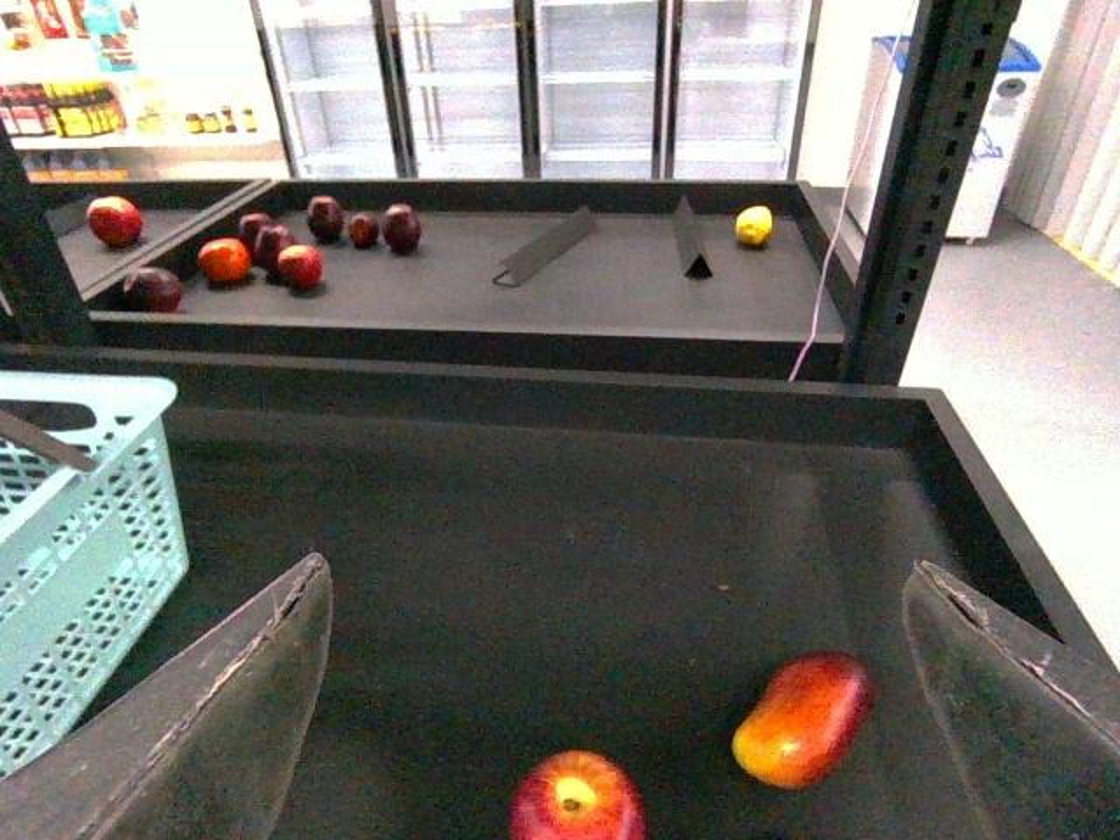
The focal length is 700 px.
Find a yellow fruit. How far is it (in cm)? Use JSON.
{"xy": [756, 219], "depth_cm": 127.6}
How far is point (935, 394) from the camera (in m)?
0.759
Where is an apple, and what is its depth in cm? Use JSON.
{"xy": [578, 797], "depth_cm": 41.3}
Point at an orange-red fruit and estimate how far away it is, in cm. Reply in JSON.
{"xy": [791, 742], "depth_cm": 44.7}
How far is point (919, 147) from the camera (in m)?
0.643
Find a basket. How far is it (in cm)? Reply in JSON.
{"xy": [91, 541], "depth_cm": 49.6}
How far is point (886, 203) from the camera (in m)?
0.695
